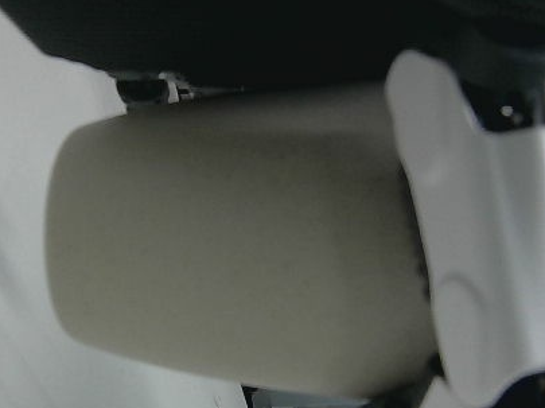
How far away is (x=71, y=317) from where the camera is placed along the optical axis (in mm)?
127

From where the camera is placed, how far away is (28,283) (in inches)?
13.90

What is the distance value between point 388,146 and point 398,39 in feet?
0.08

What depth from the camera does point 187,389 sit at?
0.68 metres

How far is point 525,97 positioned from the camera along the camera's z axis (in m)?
0.08

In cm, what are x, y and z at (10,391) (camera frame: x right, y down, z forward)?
(-14.1, 10.1, 32.0)

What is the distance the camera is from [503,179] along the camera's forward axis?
76 millimetres

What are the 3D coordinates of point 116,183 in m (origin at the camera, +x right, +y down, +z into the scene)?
(-0.031, -0.004, 0.123)

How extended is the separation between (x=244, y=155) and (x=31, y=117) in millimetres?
307

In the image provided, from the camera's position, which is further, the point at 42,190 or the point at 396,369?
the point at 42,190

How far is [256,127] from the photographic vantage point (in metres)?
0.12

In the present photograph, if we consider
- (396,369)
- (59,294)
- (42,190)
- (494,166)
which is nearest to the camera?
(494,166)

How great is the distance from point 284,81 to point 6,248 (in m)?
0.28

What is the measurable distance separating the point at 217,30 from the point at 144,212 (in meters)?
0.04

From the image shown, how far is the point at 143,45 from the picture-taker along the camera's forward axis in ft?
0.30

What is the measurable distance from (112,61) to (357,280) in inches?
2.08

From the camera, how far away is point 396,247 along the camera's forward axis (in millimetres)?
103

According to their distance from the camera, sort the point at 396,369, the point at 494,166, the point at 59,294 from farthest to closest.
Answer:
the point at 59,294, the point at 396,369, the point at 494,166

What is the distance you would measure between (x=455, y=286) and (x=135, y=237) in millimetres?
62

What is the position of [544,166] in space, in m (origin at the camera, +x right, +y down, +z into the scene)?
(0.032, -0.004, 0.076)

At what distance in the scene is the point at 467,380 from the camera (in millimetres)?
82

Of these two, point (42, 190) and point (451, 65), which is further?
point (42, 190)

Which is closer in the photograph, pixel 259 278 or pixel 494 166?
pixel 494 166
